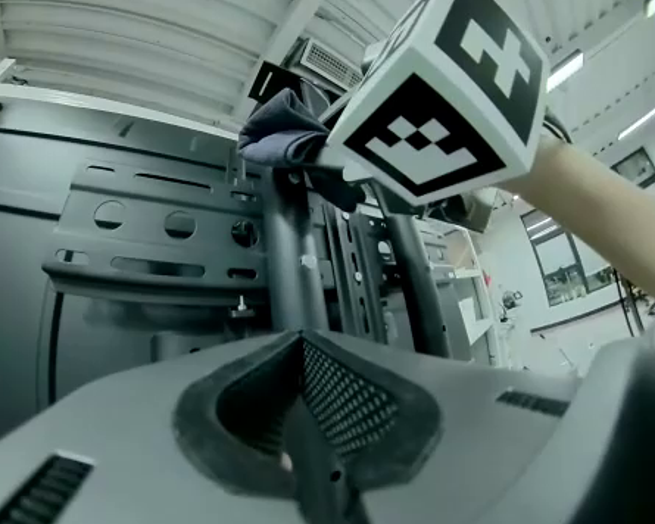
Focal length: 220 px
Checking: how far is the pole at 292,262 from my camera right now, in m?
0.192 meters
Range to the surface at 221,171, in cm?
32.3 centimeters
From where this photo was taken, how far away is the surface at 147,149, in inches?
10.0 inches
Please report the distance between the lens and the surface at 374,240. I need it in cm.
35.0 centimeters
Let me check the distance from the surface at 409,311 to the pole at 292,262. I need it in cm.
21.7 centimeters
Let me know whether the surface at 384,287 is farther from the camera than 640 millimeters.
no
